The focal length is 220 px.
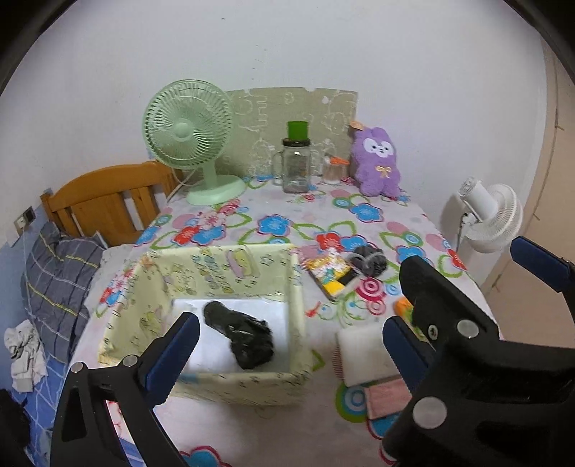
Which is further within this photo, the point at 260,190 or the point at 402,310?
the point at 260,190

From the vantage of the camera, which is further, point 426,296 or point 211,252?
point 211,252

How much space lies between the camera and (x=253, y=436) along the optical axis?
0.166 metres

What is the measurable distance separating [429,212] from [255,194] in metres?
0.689

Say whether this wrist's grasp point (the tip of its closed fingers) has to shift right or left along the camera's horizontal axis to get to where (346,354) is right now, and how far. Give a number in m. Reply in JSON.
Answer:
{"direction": "right", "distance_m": 0.064}

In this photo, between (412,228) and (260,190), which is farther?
(260,190)

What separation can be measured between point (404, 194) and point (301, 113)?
1.279 ft

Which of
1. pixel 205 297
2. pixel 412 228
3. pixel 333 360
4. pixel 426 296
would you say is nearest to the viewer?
pixel 426 296

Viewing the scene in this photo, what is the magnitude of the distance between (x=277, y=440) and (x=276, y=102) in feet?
2.384

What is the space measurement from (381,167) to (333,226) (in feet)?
0.817

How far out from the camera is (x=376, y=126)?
0.573m

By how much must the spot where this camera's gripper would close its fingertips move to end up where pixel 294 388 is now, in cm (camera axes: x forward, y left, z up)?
(1.3, -0.4, -6.8)

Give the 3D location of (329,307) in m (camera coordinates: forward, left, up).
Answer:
(0.298, -0.055, -0.079)

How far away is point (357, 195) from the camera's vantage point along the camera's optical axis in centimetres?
56.7

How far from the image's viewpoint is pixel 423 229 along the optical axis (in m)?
0.446

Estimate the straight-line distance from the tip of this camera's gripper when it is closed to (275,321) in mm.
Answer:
153

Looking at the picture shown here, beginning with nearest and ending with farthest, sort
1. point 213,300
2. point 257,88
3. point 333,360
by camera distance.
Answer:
1. point 333,360
2. point 213,300
3. point 257,88

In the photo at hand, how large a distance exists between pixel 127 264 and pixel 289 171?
43.9 cm

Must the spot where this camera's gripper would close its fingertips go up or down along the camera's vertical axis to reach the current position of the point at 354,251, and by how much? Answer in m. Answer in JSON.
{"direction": "up", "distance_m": 0.034}

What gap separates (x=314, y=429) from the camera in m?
0.173

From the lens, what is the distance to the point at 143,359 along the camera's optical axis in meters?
0.065

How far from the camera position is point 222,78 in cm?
47.3

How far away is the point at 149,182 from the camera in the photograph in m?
0.628

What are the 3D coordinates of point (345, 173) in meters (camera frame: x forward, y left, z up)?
(0.672, -0.180, 0.253)

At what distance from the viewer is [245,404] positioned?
0.621 feet

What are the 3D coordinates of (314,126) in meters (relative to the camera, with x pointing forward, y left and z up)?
(0.583, -0.074, 0.373)

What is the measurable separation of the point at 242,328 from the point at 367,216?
382 mm
